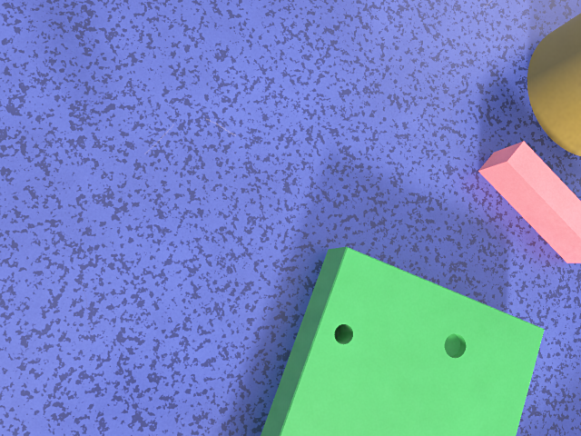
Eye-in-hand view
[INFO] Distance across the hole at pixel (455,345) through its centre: 1.0 cm
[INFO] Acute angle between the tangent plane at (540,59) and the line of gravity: 1°
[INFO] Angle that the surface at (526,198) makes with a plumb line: 0°
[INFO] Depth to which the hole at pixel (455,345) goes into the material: 0.4 cm
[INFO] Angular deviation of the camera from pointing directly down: 14°
